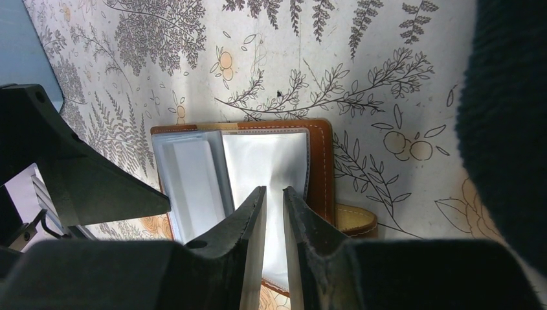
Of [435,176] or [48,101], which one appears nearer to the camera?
[435,176]

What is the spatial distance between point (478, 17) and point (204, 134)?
0.143 metres

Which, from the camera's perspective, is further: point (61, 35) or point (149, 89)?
point (61, 35)

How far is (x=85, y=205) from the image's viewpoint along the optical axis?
19.9cm

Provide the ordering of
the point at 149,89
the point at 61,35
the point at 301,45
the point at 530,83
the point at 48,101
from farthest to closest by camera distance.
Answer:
1. the point at 61,35
2. the point at 149,89
3. the point at 48,101
4. the point at 301,45
5. the point at 530,83

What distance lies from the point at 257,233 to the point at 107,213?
0.159m

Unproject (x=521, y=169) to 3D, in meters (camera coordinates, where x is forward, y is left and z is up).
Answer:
(0.091, -0.082, -0.005)

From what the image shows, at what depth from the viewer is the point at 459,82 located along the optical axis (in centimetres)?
9.7

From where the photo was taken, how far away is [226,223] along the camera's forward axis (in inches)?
3.69

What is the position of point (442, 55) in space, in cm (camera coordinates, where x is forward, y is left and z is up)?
(9.8, -6.0, 3.5)

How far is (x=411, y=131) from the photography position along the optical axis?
0.110m

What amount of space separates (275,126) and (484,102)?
91mm

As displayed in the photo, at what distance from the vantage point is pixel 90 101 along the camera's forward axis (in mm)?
309

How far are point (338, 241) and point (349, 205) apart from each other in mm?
62

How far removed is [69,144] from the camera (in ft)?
0.601

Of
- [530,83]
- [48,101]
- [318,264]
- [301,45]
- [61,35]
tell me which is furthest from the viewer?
[61,35]

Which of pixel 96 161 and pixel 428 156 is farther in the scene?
pixel 96 161

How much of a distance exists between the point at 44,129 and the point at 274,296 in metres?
0.183

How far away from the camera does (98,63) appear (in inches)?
10.73

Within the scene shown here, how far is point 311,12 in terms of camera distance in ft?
0.410

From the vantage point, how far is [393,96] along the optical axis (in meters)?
0.111

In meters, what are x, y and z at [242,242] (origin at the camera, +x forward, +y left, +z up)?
(0.077, 0.009, -0.024)

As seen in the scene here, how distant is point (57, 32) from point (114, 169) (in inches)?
9.36
